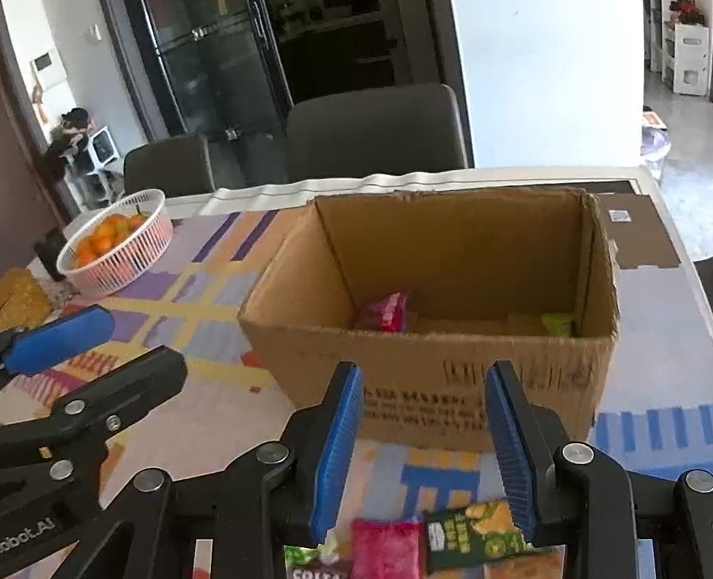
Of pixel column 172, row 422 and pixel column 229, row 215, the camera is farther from pixel column 229, row 215.
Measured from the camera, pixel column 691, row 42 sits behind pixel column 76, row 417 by 189.4 centimetres.
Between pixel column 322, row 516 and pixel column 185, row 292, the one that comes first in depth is pixel column 322, row 516.
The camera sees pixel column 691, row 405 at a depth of 25.9 centimetres.
